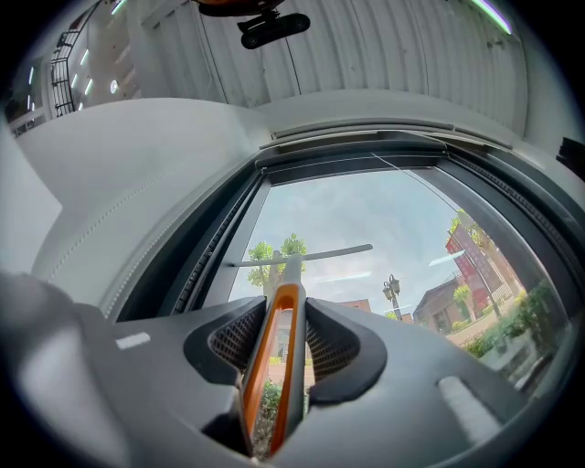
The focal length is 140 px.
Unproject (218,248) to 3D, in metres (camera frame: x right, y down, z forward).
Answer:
(-0.123, 0.031, 0.218)

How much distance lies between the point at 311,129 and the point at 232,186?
96.9cm

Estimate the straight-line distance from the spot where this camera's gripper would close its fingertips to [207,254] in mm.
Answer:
152

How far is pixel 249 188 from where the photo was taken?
36.8cm

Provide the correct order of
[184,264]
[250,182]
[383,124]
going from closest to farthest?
[184,264]
[250,182]
[383,124]

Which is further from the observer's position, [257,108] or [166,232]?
[257,108]

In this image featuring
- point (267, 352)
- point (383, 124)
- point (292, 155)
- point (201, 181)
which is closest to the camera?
point (267, 352)

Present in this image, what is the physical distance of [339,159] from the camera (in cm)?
43.7

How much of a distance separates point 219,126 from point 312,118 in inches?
36.24

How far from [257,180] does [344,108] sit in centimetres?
110.0

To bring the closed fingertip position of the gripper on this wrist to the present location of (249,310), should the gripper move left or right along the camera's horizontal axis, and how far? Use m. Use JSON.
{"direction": "left", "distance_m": 0.019}

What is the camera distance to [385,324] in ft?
0.17

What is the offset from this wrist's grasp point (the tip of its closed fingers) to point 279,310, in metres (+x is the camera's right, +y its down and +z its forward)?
(-0.002, 0.009, -0.008)

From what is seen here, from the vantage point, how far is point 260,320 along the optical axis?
0.09m

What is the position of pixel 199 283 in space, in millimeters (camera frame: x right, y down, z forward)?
(-128, 76, 168)

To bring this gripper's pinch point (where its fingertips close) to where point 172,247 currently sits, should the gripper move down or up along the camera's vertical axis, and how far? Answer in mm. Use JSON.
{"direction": "up", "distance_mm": 26}

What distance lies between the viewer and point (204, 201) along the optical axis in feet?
0.88

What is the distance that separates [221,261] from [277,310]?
156 mm

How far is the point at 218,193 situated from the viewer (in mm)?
302

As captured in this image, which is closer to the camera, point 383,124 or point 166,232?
point 166,232

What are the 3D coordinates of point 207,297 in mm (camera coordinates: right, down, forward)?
(-117, 95, 167)

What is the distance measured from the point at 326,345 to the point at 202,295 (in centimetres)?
17.6

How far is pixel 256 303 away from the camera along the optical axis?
9.0cm

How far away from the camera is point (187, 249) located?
198 millimetres

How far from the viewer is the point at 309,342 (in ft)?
0.28

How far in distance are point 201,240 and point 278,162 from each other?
1.299ft
